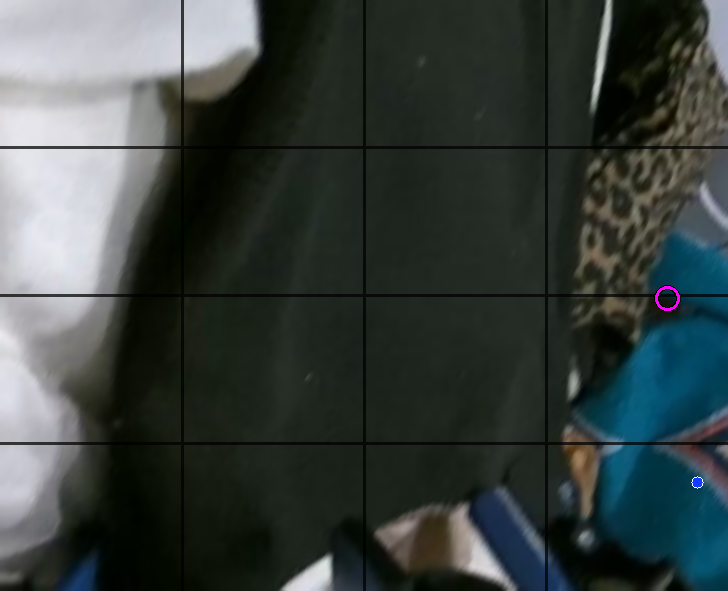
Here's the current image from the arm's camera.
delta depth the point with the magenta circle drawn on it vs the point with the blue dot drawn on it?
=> Around 93 mm, I think.
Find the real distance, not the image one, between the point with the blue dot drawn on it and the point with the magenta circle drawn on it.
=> Straight line: 173 mm.
